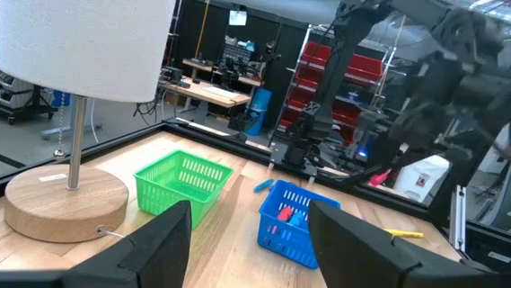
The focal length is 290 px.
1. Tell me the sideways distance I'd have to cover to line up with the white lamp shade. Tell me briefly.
14.2 cm to the left, approximately.
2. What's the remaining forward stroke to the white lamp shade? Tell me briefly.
About 18.5 cm along the axis.
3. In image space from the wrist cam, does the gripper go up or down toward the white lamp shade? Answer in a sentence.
Nudge it up.
